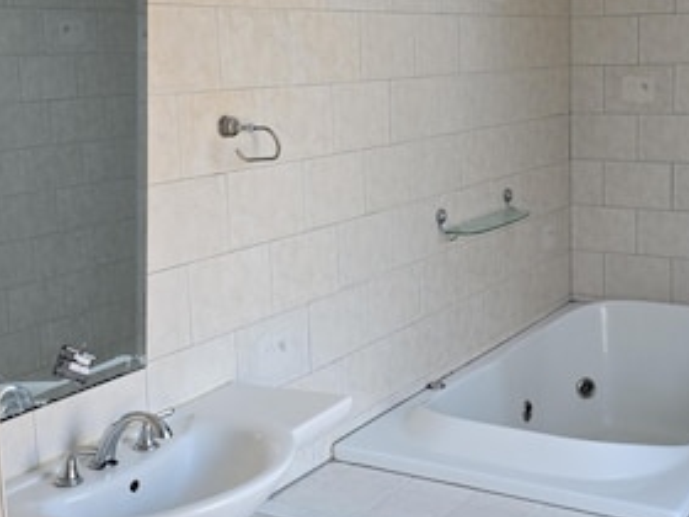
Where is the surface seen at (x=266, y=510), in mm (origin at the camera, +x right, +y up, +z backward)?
(-188, -627, -2673)

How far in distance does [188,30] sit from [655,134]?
2.29m

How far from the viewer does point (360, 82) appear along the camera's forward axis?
298cm

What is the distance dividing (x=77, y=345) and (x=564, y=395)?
89.0 inches

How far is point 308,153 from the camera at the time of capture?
9.20 ft

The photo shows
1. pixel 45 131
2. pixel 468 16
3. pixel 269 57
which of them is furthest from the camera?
pixel 468 16

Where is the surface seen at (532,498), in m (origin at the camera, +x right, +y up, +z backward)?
(0.48, -0.61, -2.64)

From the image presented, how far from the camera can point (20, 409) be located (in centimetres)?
216

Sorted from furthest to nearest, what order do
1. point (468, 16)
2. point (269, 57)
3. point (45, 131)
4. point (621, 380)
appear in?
point (621, 380)
point (468, 16)
point (269, 57)
point (45, 131)

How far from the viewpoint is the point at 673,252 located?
4.10m

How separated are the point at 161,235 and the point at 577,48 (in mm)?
2372

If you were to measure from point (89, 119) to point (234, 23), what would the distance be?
46cm

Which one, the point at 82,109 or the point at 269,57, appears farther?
the point at 269,57

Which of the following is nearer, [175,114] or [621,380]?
[175,114]

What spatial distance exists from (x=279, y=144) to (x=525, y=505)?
1.10 m

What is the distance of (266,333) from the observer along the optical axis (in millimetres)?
2730

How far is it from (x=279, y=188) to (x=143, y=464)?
0.81 metres

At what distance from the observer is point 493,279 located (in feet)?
12.4

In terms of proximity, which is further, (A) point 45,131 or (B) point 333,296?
(B) point 333,296

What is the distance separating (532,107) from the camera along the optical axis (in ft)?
12.9

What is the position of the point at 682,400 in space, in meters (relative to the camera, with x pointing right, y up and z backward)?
(1.30, -0.55, -3.92)

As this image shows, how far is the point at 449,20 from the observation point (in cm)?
336

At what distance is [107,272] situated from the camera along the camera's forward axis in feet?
7.57
